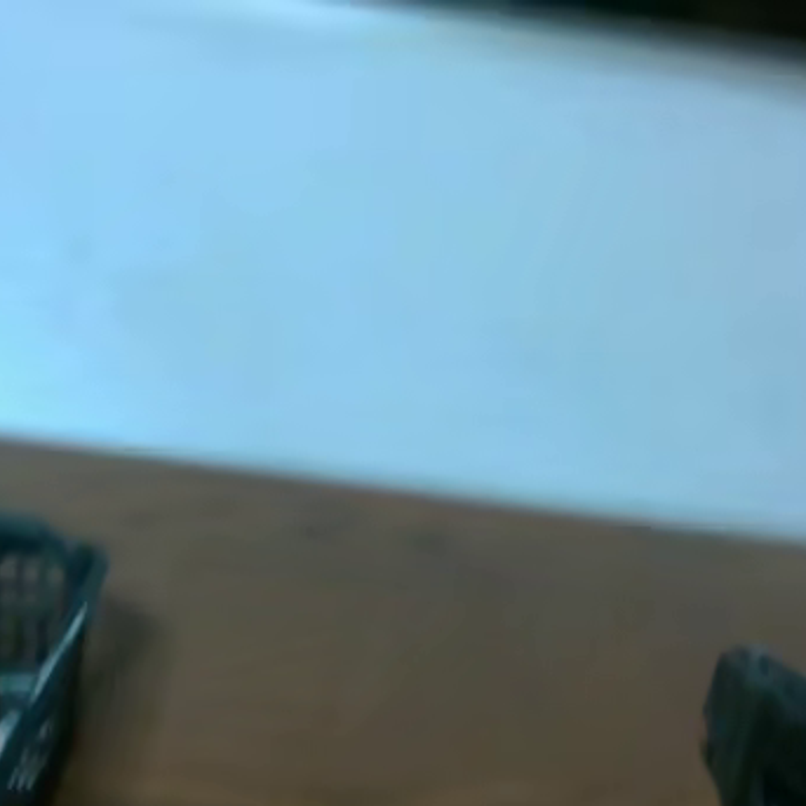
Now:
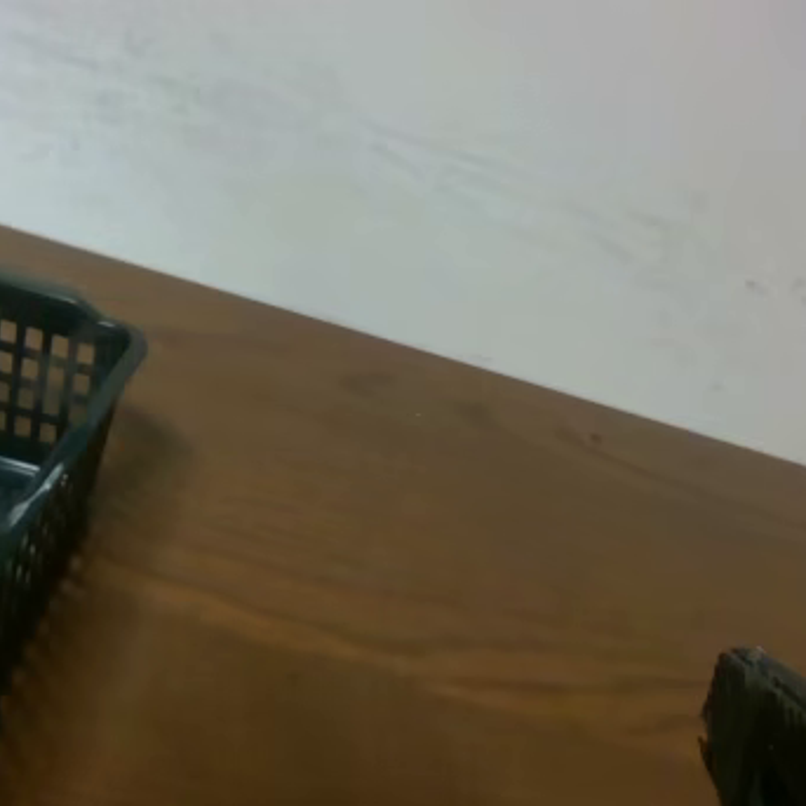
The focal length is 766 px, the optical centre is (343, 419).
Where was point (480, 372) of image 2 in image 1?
[433, 497]
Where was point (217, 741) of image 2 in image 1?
out of view
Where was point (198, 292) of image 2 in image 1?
[161, 466]
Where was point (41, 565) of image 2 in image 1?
[36, 782]
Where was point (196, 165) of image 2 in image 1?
[143, 354]
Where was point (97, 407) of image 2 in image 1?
[70, 625]
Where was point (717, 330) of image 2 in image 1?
[642, 426]
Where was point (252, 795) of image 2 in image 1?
out of view
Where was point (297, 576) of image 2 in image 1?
[275, 746]
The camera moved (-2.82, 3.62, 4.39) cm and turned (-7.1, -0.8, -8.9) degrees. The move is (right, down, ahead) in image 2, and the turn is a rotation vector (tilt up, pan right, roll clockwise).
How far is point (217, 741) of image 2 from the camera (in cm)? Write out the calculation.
In image 1: out of view, so can't triangulate
Estimated depth ≈ 27.5 cm
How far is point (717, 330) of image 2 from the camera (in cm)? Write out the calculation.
In image 1: (642, 426)
Lens distortion: small
With the camera's turn undone = (642, 426) rotated by (7.1, 0.8, 8.9) degrees = (658, 378)
Disparity in x = 658 - 717 = -59 px
Pixels from centre = 658 - 343 = 315 px
Depth = (focal length * move right - pixels from centre * move ahead) / disparity = (766 * (-2.82) - 315 * 4.39) / (-59) = (-2160.12 - 1382.85) / (-59) = -3542.97 / (-59) = 60.1 cm
